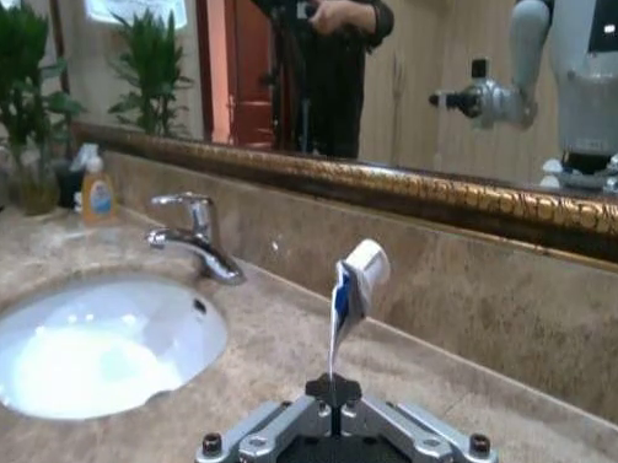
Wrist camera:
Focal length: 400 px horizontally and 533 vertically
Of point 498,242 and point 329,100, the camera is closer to point 498,242.
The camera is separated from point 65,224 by 41.5 in.
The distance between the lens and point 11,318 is 24.6 in.
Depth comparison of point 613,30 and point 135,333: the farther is point 613,30.
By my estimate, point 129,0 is 63.1 in from the camera.
